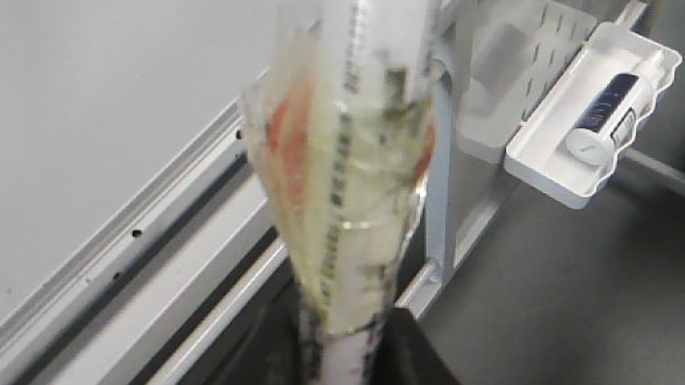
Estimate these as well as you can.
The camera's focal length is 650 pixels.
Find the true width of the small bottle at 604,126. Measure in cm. 4.0 centimetres.
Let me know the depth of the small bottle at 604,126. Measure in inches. 23.1 inches.
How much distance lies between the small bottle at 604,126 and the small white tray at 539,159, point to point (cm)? 6.2 centimetres.
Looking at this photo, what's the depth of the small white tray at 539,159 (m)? 0.601 metres.
